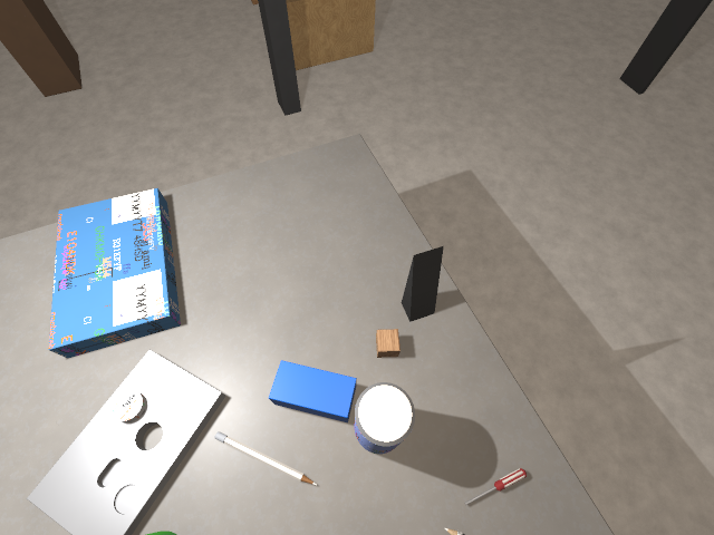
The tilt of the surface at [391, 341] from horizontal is 0 degrees.
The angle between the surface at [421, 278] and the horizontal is 76 degrees.
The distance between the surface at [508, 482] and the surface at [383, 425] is 203mm.
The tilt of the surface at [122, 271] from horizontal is 0 degrees.
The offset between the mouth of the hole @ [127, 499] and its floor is 3mm.
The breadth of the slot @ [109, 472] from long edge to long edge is 18mm.
